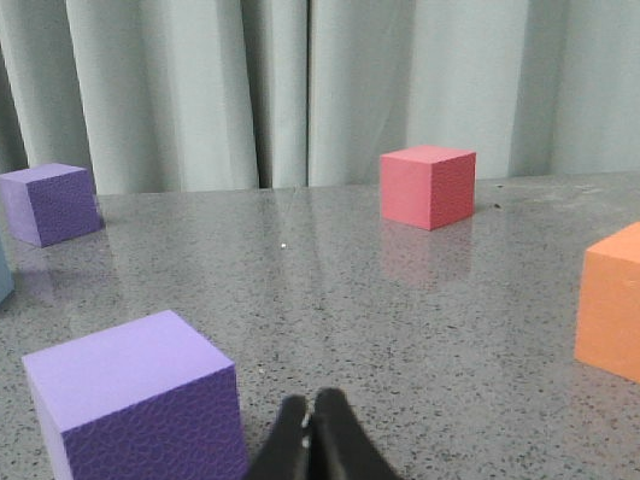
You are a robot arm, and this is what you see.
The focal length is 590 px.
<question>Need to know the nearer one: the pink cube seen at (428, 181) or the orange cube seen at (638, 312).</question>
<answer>orange cube</answer>
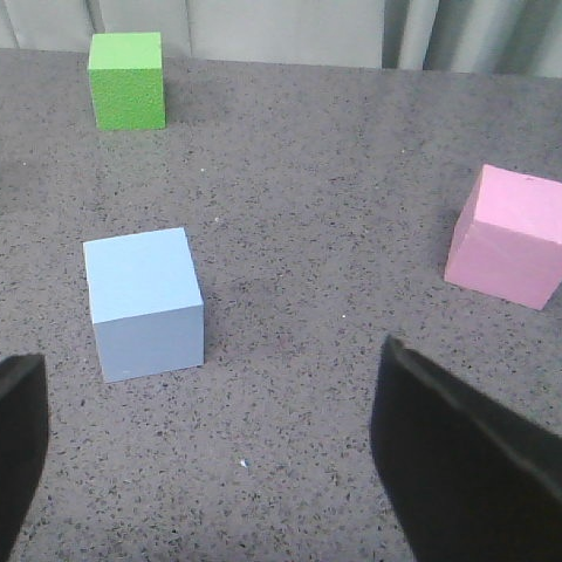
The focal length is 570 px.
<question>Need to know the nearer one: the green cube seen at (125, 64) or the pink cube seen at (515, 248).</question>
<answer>pink cube</answer>
